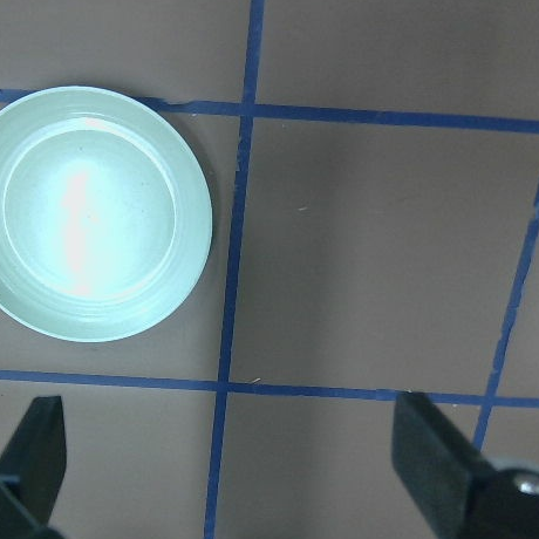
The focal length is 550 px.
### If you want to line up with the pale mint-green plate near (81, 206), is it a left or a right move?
left

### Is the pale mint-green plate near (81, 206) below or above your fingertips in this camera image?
above

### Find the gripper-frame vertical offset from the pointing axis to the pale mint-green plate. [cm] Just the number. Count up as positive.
3.3

